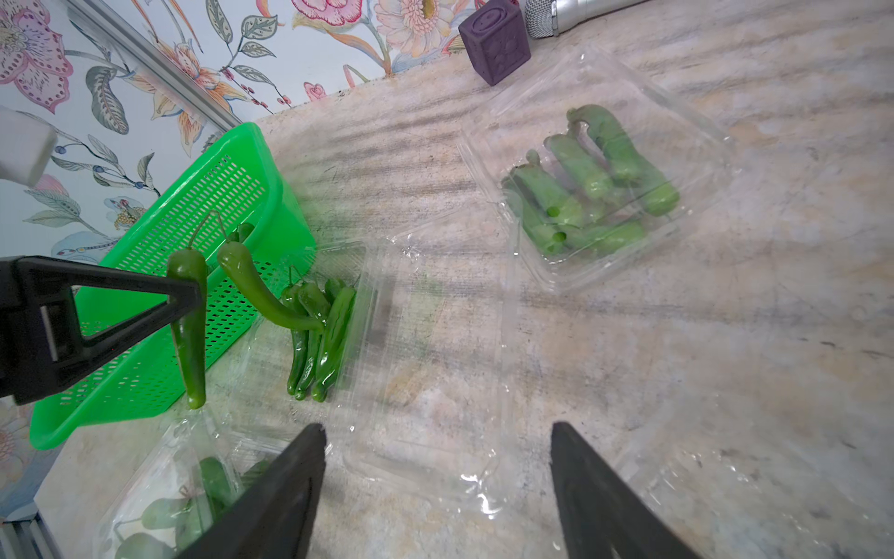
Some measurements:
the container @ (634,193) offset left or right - 13.8 cm right.
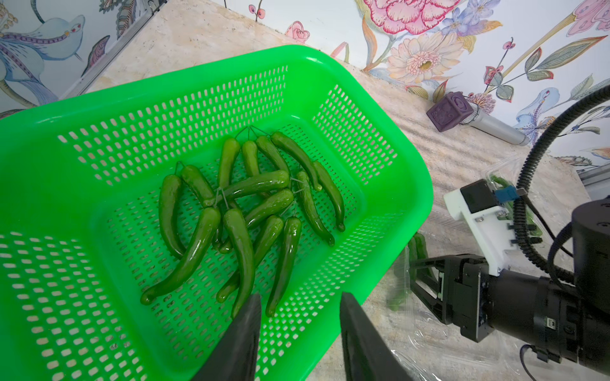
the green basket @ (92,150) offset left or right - 18.9 cm left.
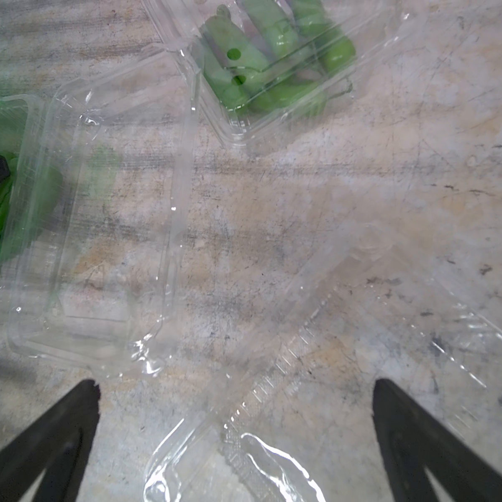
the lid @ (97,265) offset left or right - 11.5 cm left.
